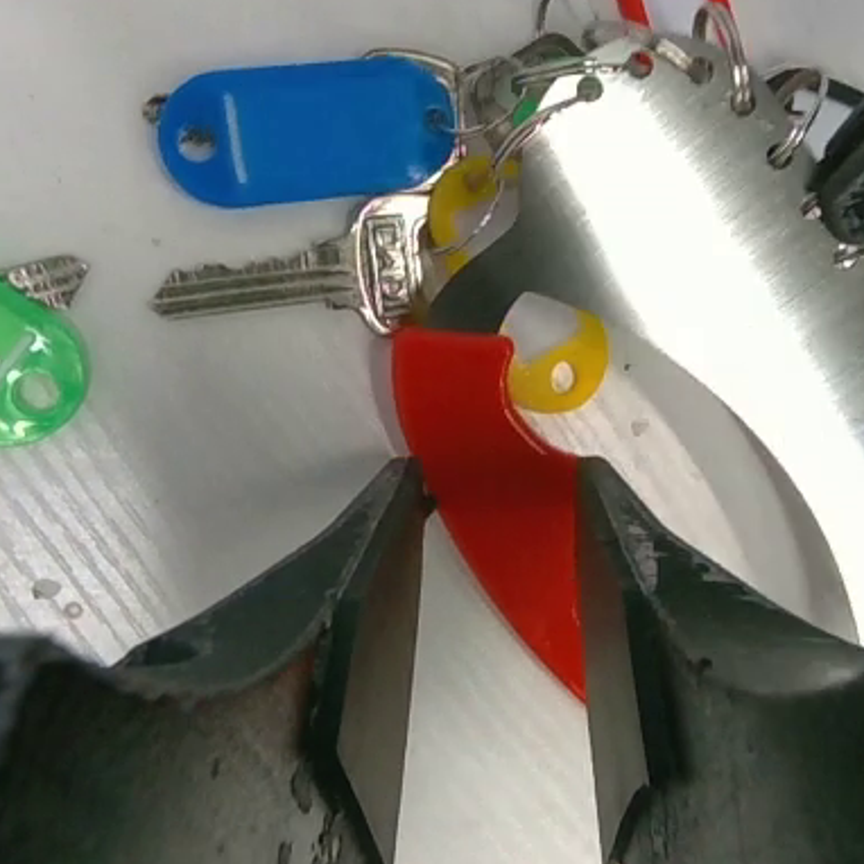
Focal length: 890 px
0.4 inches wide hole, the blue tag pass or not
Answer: no
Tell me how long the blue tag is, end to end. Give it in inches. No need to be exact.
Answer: 2 inches
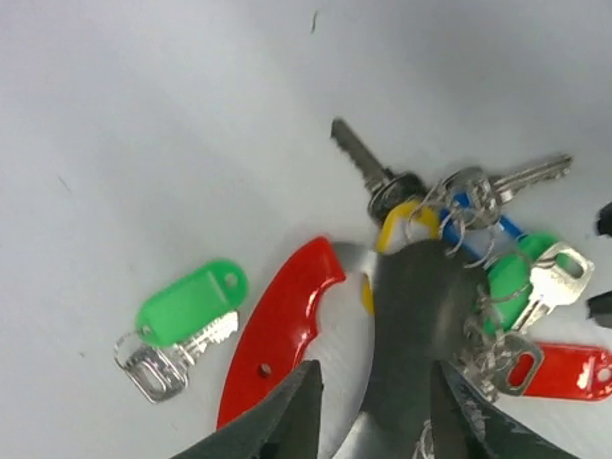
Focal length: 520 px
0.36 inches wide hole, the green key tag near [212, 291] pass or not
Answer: no
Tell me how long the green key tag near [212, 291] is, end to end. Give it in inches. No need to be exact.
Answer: 2 inches
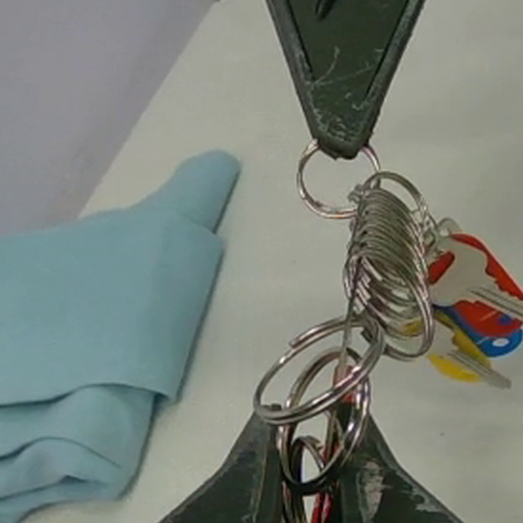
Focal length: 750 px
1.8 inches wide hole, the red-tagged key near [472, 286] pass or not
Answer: yes
